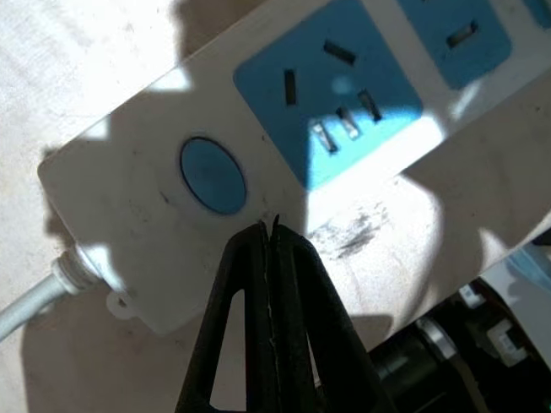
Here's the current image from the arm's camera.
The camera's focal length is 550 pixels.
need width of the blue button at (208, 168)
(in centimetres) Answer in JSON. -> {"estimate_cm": 1.4}
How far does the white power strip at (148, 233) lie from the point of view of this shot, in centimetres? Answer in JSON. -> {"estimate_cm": 15.5}
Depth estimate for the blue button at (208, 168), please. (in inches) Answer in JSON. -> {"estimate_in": 6.0}
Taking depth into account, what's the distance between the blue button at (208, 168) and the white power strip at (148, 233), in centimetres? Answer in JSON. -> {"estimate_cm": 2.5}
